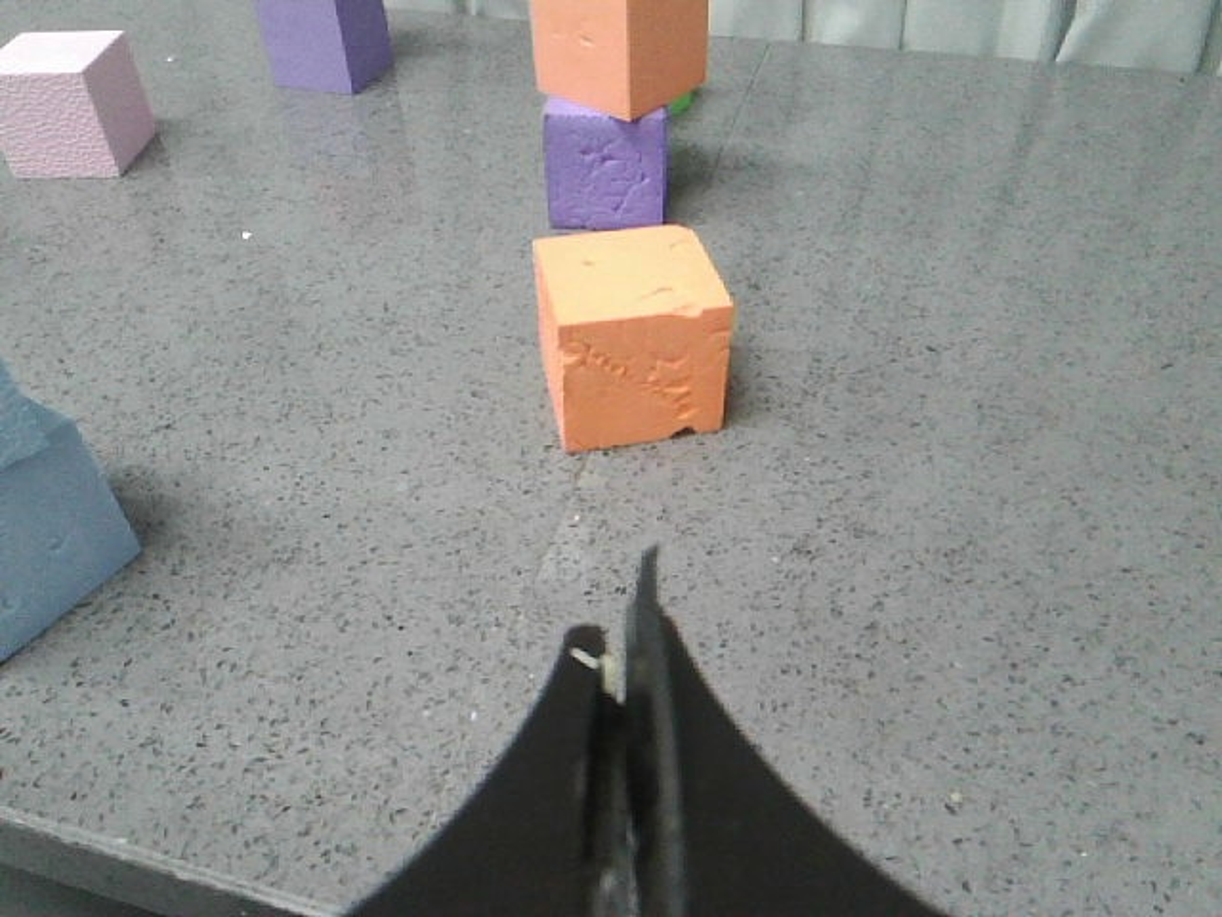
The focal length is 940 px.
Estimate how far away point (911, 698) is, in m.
0.277
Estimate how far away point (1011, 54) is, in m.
0.654
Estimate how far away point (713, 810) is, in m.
0.074
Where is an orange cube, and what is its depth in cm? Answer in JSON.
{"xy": [621, 58], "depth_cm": 42.0}
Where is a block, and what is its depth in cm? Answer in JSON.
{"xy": [634, 300], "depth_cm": 32.9}
